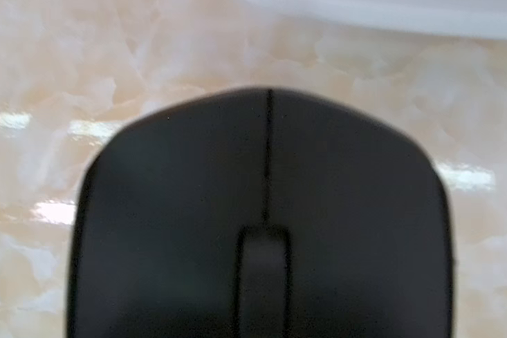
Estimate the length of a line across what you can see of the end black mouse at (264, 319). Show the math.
True size ≈ 5.4 cm
Edges: (68, 319), (452, 319)
Apparent size = 452 − 68 = 384 px
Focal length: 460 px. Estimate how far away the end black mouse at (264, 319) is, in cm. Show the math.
Depth = focal length × true size ÷ apparent size = 460 × 5.4 ÷ 384 = 6.5 cm
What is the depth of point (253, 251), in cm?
6.3
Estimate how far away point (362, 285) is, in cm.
6.4
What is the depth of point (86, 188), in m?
0.065
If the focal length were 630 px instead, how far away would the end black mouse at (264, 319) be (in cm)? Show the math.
Depth = focal length × true size ÷ apparent size = 630 × 5.4 ÷ 384 = 8.9 cm
